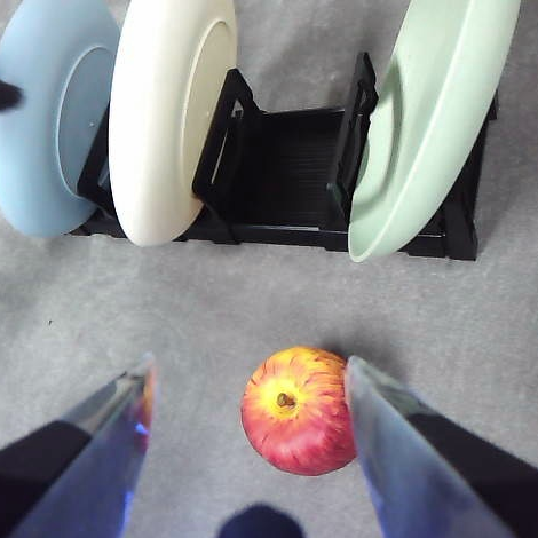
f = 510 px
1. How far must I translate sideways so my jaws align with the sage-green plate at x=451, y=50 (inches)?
It's 2.9 inches to the right.
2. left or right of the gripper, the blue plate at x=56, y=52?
I'm going with left.
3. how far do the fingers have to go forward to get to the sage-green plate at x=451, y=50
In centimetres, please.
9.1 centimetres.
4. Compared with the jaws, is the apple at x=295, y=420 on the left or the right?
For the apple at x=295, y=420, it's right.
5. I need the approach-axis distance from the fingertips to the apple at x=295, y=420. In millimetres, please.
The apple at x=295, y=420: 113 millimetres.
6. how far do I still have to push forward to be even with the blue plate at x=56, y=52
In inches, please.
About 10.4 inches.
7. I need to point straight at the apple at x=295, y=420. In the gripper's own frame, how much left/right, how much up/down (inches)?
You'd move 0.9 inches to the right and 4.0 inches down.
